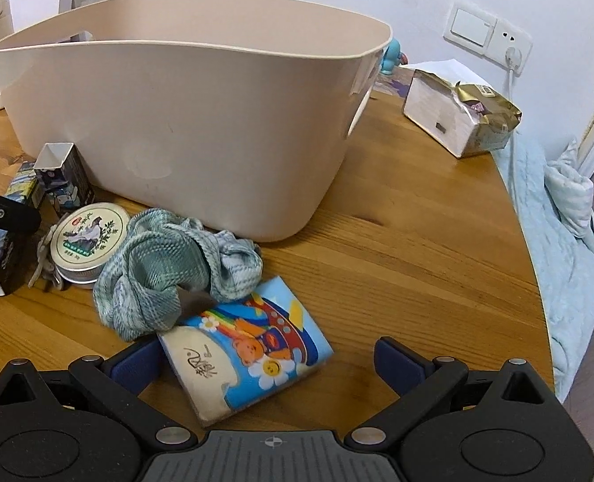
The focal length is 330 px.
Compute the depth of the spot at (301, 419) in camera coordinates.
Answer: 5.4 in from the camera.
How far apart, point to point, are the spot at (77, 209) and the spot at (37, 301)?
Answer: It comes to 2.4 in.
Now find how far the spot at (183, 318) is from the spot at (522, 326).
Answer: About 8.7 in.
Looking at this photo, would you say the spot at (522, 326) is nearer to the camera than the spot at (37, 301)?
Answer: no
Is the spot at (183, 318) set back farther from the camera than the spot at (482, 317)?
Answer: no
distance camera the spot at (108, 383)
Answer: I'd estimate 2.7 in.
